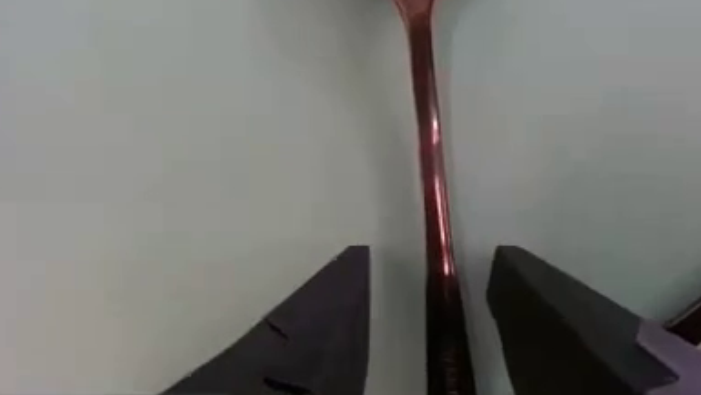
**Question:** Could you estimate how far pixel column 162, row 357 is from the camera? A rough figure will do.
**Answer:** 11cm.

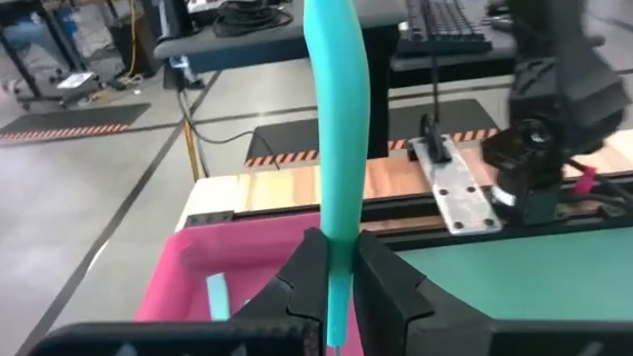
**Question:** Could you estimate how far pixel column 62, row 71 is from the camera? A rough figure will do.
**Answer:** 379cm.

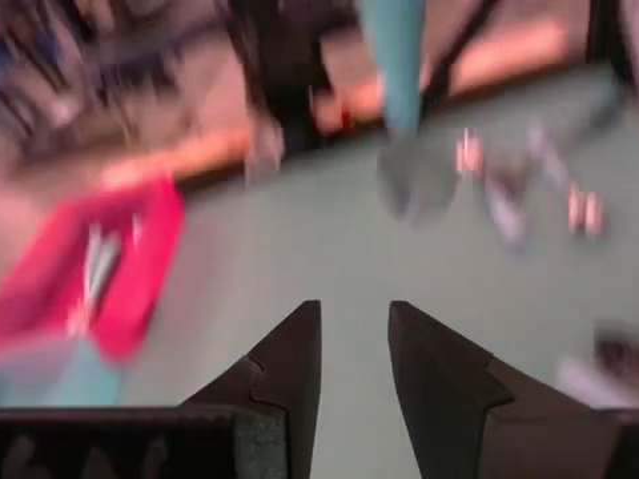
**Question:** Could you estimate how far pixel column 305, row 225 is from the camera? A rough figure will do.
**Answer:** 48cm.

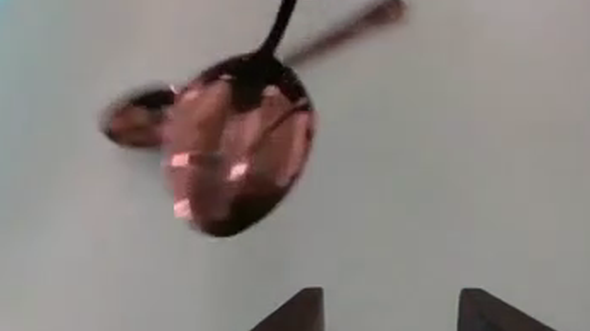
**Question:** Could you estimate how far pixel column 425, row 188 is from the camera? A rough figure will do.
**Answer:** 25cm.

